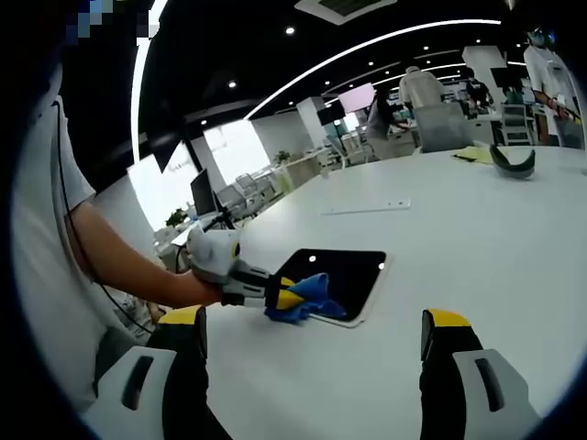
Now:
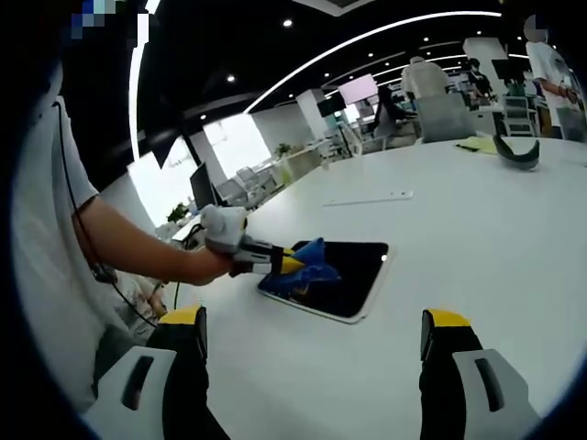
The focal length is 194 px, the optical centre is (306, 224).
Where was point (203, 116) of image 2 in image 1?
[203, 122]
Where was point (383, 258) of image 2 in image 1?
[381, 266]
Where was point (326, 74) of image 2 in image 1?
[327, 82]
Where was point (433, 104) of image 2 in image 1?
[431, 113]
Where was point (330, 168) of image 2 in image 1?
[329, 176]
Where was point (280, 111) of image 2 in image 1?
[280, 118]
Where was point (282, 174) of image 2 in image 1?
[281, 182]
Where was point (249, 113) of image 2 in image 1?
[249, 119]
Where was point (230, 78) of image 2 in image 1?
[231, 84]
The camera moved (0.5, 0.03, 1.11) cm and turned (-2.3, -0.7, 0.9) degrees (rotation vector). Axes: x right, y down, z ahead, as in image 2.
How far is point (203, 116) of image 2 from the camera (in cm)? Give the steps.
In image 1: (203, 122)
Lens distortion: too large to triangulate
Estimated depth ≈ 363.5 cm
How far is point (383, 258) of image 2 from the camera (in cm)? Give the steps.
In image 1: (381, 266)
Lens distortion: too large to triangulate
Estimated depth ≈ 28.8 cm
